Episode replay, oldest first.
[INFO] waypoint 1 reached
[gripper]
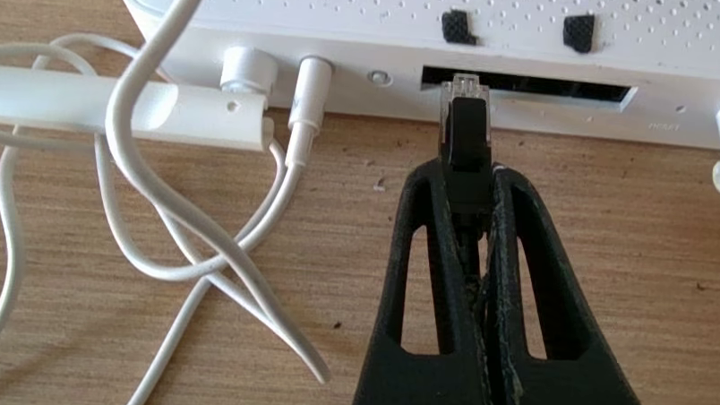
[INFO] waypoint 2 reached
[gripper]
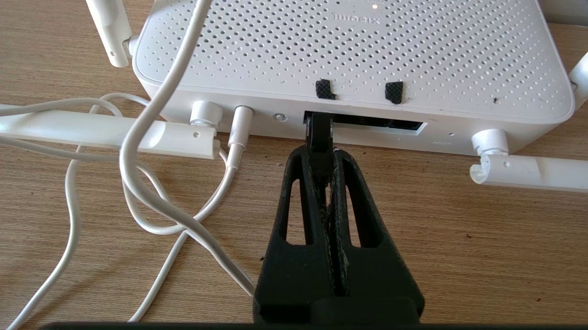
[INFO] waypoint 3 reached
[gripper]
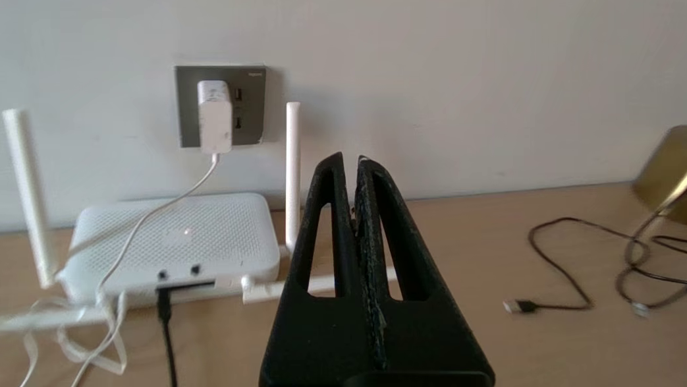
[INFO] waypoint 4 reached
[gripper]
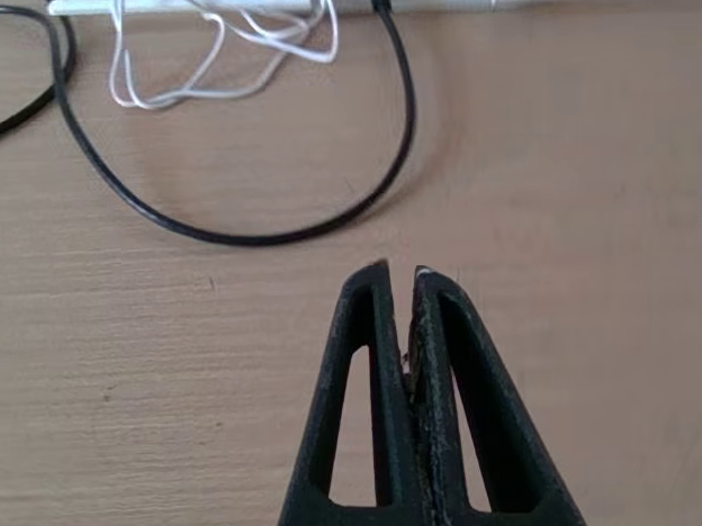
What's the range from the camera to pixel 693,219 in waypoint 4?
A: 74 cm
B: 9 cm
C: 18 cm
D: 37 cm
D

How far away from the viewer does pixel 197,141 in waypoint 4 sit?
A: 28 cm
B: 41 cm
B

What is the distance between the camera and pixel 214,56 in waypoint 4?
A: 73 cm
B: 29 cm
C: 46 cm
C

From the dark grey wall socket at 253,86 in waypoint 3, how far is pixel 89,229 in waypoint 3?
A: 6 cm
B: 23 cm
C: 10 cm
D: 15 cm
B

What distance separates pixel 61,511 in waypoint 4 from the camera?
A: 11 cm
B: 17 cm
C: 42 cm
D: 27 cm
D

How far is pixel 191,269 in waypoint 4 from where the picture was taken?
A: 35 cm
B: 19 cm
A

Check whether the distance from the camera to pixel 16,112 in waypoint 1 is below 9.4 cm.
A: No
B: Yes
A

